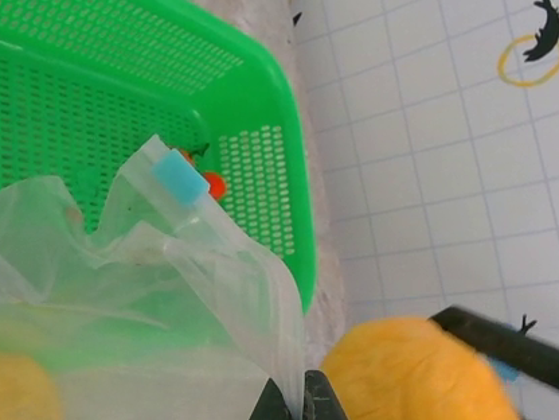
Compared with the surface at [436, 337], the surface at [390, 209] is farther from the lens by 647 millimeters.
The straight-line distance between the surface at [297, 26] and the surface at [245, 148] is 389 millimeters.
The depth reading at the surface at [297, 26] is 862 millimeters.
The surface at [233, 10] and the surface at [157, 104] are 214 millimeters apart.
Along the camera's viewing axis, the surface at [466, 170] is 733 millimeters out.
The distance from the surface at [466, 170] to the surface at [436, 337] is 631 millimeters.
